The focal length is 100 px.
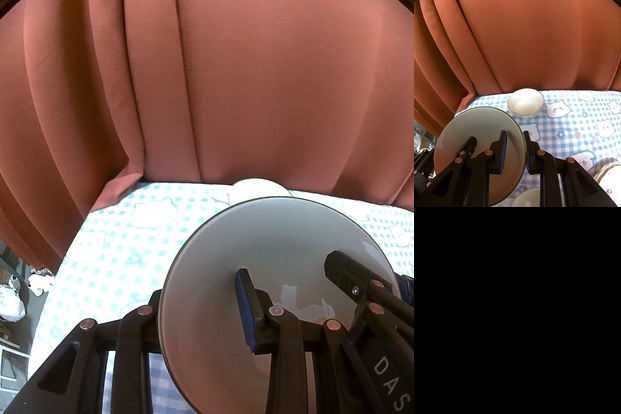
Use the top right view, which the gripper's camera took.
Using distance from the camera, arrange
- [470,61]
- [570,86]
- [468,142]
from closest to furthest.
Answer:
[468,142]
[470,61]
[570,86]

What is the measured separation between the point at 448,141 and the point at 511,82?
0.354 m

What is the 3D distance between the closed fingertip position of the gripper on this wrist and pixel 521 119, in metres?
0.235

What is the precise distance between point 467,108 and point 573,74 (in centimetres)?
52.3

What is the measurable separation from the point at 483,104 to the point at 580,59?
469 millimetres

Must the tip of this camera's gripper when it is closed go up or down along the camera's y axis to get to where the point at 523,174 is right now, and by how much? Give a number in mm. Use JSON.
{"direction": "down", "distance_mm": 157}

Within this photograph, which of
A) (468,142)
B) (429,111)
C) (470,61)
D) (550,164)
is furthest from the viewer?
(429,111)

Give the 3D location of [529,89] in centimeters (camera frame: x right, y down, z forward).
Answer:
(4.4, -5.3, 36.2)

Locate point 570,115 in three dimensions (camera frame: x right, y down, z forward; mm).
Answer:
(203, 43, 332)

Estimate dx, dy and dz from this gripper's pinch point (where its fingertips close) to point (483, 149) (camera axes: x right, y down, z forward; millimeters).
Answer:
(-47, 24, 2)

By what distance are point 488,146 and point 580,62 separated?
0.407 meters

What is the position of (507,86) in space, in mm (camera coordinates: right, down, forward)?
(-44, -79, 441)

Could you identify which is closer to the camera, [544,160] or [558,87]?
[544,160]

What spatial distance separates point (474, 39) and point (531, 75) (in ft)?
0.871

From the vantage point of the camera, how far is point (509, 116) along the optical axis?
108mm

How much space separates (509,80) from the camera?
413 millimetres

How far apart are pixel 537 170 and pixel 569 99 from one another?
1.295 ft

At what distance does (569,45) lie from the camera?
0.262 m

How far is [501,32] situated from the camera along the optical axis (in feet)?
0.832

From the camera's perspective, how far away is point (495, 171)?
0.059 metres

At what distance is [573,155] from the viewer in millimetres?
232

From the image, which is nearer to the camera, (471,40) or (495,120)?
(495,120)

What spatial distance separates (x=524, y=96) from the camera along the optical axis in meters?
0.368

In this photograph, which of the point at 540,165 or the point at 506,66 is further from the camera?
the point at 506,66

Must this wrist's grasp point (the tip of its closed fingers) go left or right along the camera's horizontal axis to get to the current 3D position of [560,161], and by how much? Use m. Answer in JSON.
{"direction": "right", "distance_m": 0.041}

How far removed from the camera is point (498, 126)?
0.399 ft

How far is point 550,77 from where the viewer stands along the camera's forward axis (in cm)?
38.4
